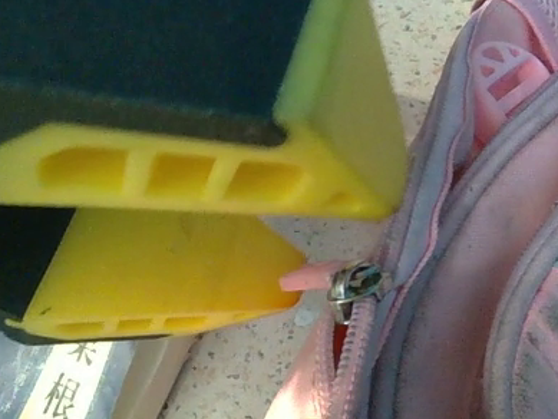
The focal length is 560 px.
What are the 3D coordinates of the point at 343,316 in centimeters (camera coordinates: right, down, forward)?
(1.2, 1.9, 9.9)

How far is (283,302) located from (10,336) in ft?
0.205

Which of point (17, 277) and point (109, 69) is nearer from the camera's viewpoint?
point (109, 69)

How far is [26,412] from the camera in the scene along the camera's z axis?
218 mm

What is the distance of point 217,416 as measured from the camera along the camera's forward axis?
0.219 metres

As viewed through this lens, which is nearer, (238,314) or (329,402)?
(329,402)

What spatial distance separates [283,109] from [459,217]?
9.8 cm

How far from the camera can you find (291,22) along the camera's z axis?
71mm

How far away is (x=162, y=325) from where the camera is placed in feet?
0.440

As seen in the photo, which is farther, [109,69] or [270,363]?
[270,363]

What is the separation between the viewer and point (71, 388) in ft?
0.701

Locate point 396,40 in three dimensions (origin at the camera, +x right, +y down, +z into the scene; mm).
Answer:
(61, -86, 289)

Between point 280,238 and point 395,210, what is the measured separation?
5.7cm

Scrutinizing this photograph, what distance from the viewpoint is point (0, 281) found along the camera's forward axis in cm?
12.3

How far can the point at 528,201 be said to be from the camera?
6.18 inches

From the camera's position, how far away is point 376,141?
85mm

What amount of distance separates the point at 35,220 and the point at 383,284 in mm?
80

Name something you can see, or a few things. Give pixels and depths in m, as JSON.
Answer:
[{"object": "slider", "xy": [359, 284], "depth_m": 0.101}]
